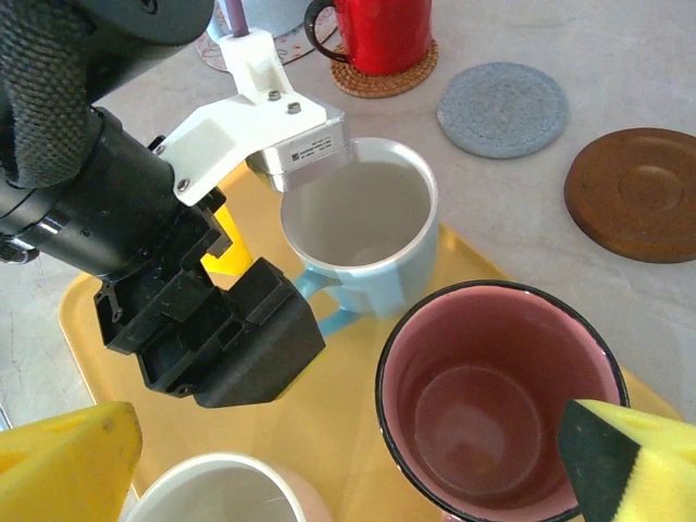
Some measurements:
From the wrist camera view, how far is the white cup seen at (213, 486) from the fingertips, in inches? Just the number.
5.6
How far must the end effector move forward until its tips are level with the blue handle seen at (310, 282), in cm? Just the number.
12.0
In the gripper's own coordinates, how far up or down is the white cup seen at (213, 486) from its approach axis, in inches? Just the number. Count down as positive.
4.3
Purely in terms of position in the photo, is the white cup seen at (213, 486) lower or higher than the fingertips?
lower
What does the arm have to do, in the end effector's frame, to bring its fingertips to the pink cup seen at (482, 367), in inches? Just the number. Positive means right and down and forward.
[3.3, 3.9, 5.4]
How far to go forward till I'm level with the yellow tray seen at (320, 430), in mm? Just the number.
128
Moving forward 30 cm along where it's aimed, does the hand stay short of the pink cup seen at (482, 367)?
no
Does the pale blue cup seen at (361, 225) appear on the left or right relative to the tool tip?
right
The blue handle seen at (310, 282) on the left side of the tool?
yes
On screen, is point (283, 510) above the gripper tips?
no
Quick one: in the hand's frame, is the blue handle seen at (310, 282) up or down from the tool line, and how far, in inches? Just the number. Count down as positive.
1.2
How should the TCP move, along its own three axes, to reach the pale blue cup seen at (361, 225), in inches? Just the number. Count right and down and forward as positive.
[0.4, 1.3, 8.1]
